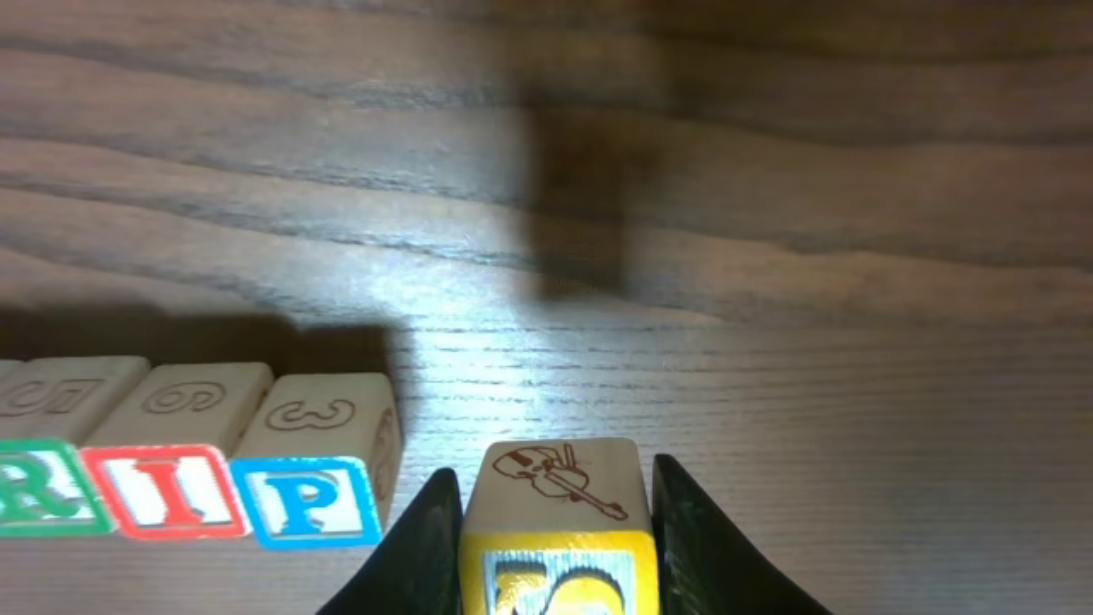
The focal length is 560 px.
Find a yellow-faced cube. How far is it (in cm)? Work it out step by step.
Pixel: (555, 545)
Edges: (463, 527), (651, 527)
Span in the image = 651 - 463 = 188 px
Real span: about 2.8 cm
Depth = focal length * real span / span in the image = 560 * 2.8 / 188 = 8.3 cm
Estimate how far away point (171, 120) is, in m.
0.113
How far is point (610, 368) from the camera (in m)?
0.148
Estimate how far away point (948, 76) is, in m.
0.114
